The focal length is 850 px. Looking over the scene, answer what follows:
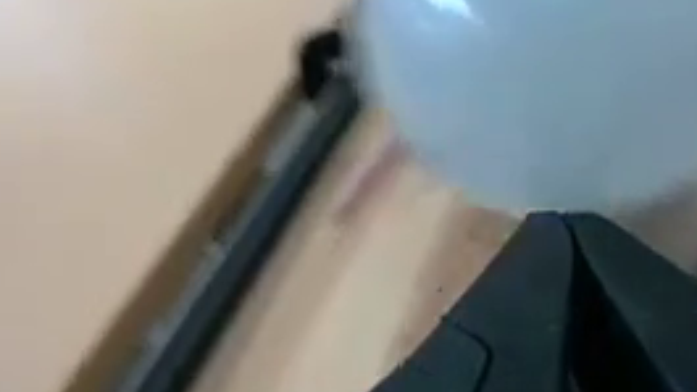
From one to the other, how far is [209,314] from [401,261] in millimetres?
109

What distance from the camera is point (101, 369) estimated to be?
0.523 m

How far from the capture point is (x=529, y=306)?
0.076m

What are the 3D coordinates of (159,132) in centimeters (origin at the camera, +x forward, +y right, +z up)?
(68.5, -14.2, 5.1)

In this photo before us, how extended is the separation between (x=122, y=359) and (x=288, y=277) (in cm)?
10.5

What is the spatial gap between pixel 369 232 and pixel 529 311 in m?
0.444

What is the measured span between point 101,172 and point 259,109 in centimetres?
12.5

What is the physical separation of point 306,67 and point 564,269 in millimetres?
581

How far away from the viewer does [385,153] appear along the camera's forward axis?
570 millimetres

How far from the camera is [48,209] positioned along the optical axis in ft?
2.166

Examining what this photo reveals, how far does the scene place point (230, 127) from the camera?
65.0 cm

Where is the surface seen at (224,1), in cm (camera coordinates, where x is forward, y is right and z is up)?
(83.2, -11.6, 18.8)

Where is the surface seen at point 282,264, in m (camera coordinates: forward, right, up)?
(0.530, -0.037, -0.039)

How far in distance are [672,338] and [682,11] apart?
0.071 meters

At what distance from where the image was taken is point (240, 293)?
516 millimetres

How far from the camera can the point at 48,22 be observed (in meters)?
0.948

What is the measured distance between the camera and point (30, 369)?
534mm

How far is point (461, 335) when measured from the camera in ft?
0.235
